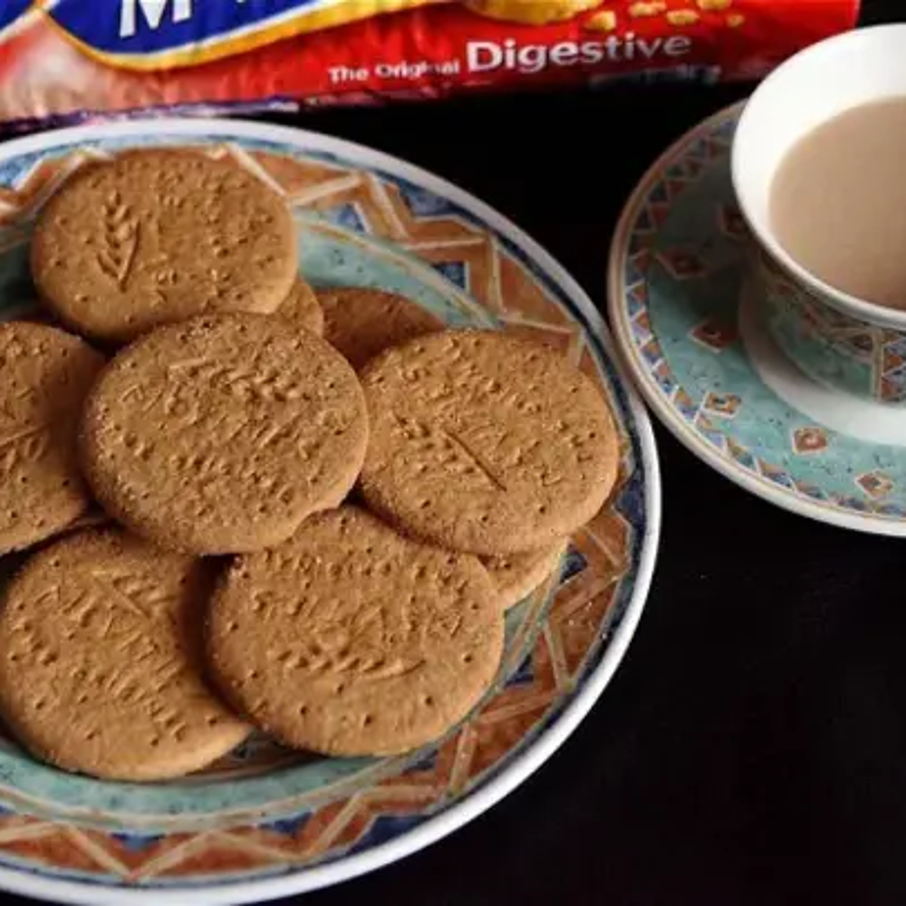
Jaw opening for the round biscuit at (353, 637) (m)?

0.068 m

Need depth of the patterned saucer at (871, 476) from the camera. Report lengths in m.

0.685 m

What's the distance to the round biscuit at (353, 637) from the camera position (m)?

0.629 m

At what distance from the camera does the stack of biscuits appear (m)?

0.640 m

